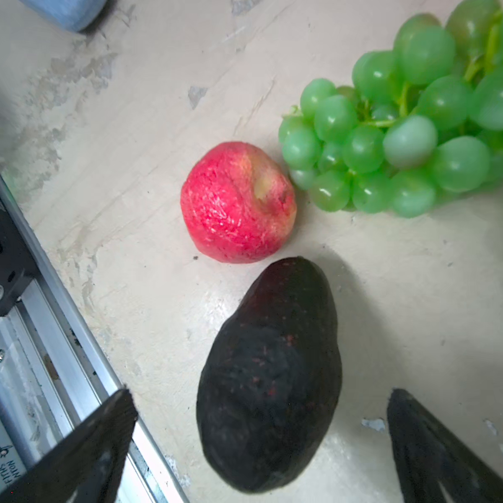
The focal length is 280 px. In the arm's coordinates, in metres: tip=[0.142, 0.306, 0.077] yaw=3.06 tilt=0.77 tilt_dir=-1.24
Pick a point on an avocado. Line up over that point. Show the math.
Avocado: at (269, 385)
Spot straight below the gripper: (260, 408)
Error right in the image ≈ 0.002 m
Error up in the image ≈ 0.007 m
Image right, in the arm's axes = (cos(yaw), sin(yaw)) = (cos(3.06), sin(3.06)) = (-0.997, 0.082)
Image up, in the arm's axes = (-sin(yaw), cos(yaw)) = (-0.082, -0.997)
Move = error right * image right + error up * image up = 0.002 * (-0.997, 0.082) + 0.007 * (-0.082, -0.997) = (-0.003, -0.007) m
Goal = tip + move = (0.142, 0.306) + (-0.003, -0.007) = (0.139, 0.299) m
Length of the move = sqrt((-0.003)^2 + (-0.007)^2) = 0.008 m
Lined up to begin with (within 0.02 m)? 0.008 < 0.02, so yes
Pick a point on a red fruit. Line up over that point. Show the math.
Red fruit: at (238, 200)
Spot straight below the gripper: (260, 408)
Error right in the image ≈ -0.012 m
Error up in the image ≈ 0.074 m
Image right, in the arm's axes = (cos(yaw), sin(yaw)) = (cos(3.06), sin(3.06)) = (-0.997, 0.082)
Image up, in the arm's axes = (-sin(yaw), cos(yaw)) = (-0.082, -0.997)
Move = error right * image right + error up * image up = -0.012 * (-0.997, 0.082) + 0.074 * (-0.082, -0.997) = (0.006, -0.075) m
Goal = tip + move = (0.142, 0.306) + (0.006, -0.075) = (0.148, 0.231) m
Length of the move = sqrt(0.006^2 + (-0.075)^2) = 0.075 m
Lined up to begin with (within 0.02 m)? 0.075 >= 0.02, so no
